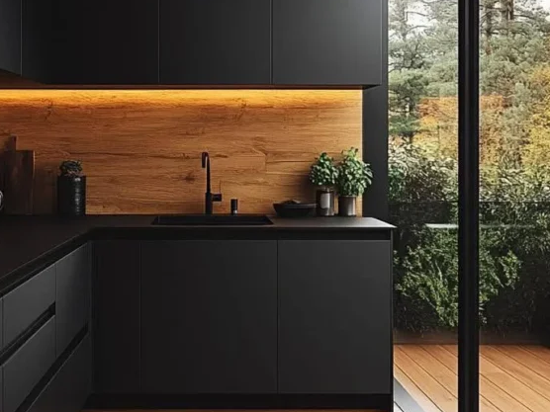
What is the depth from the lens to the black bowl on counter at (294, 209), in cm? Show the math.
Edges: (273, 209), (316, 209)
True size across the view ≈ 21.4 cm
Size in pixels = 316 - 273 = 43 px
Focal length ≈ 990 px
Depth = focal length · true size / size in pixels = 990 · 21.4 / 43 = 492.7 cm
